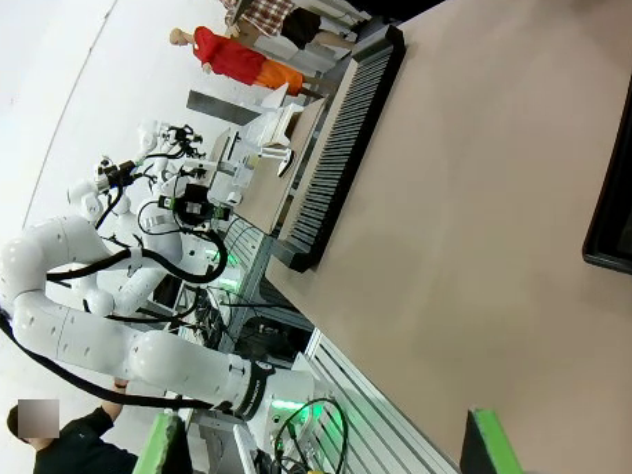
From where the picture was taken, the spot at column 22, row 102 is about 450.7 centimetres away.
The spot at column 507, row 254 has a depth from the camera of 43.9 centimetres.
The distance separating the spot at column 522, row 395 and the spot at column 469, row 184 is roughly 25.9 centimetres.
